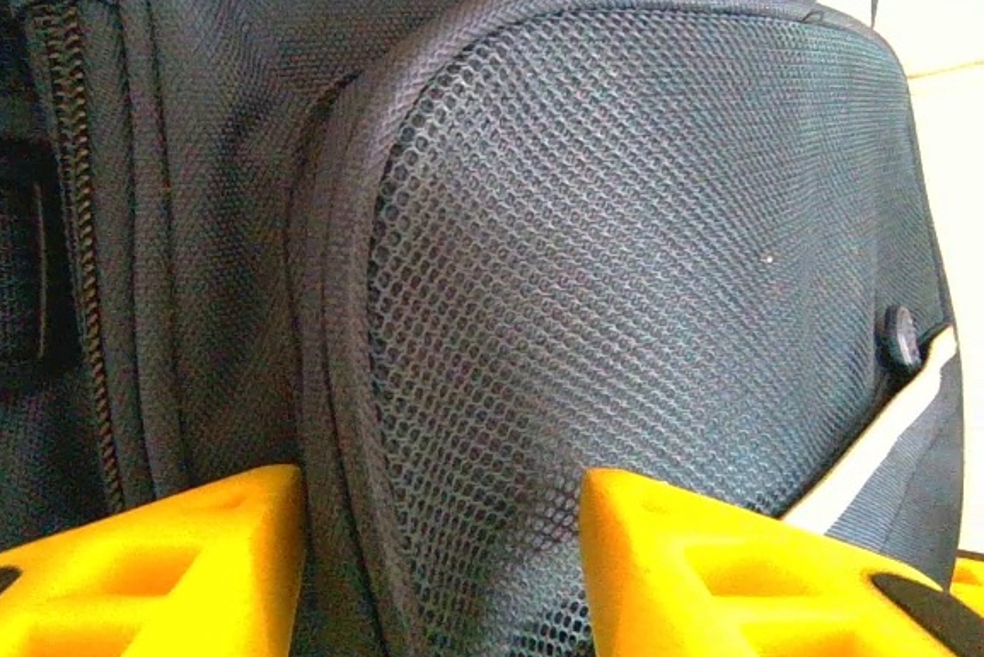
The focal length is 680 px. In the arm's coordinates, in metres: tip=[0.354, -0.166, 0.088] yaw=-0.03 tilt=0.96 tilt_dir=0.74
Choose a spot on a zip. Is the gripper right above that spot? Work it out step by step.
Zip: at (57, 19)
Where the gripper would land: (445, 498)
Error right in the image ≈ -0.046 m
Error up in the image ≈ 0.066 m
Image right, in the arm's axes = (cos(yaw), sin(yaw)) = (cos(-0.03), sin(-0.03)) = (1.000, -0.030)
Image up, in the arm's axes = (-sin(yaw), cos(yaw)) = (0.030, 1.000)
Move = error right · image right + error up · image up = -0.046 · (1.000, -0.030) + 0.066 · (0.030, 1.000) = (-0.044, 0.067) m
Target = tip + move = (0.354, -0.166) + (-0.044, 0.067) = (0.310, -0.099) m
Distance to move = √((-0.044)² + 0.067²) = 0.080 m
Lined up (within 0.02 m)? 0.080 ≥ 0.02, so no
